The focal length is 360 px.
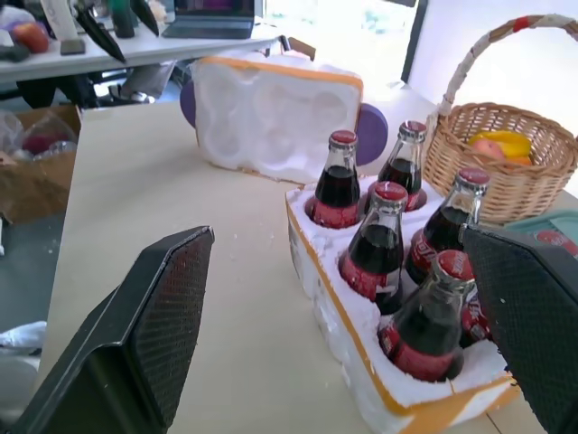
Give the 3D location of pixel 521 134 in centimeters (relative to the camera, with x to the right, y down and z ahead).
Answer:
(39.9, -14.0, 59.4)

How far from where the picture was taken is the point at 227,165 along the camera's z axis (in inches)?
23.81

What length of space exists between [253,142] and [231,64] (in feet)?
0.386

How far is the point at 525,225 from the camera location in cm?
52.0

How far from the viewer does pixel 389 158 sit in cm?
38.6

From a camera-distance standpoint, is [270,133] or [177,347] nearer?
[177,347]

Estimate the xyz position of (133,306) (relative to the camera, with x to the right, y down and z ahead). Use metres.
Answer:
(-0.026, 0.016, 0.061)

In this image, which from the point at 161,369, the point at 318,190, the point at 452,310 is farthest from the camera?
the point at 318,190

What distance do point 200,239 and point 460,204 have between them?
271mm

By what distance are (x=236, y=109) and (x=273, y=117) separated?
0.059 meters

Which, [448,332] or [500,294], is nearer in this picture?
[500,294]

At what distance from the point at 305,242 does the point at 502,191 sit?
316 mm

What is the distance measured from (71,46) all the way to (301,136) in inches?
45.71

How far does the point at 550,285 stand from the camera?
6.6 cm

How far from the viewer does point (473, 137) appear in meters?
0.616

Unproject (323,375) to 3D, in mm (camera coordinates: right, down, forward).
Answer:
(38, 159, 355)

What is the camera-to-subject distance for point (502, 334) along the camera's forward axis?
82mm

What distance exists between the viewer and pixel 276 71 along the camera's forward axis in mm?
493

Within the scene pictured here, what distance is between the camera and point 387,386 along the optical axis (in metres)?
0.241

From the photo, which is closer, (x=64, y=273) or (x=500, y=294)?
(x=500, y=294)

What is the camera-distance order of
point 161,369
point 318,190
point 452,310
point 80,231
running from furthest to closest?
point 80,231
point 318,190
point 452,310
point 161,369

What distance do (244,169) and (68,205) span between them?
285 mm

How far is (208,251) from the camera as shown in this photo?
0.318 feet
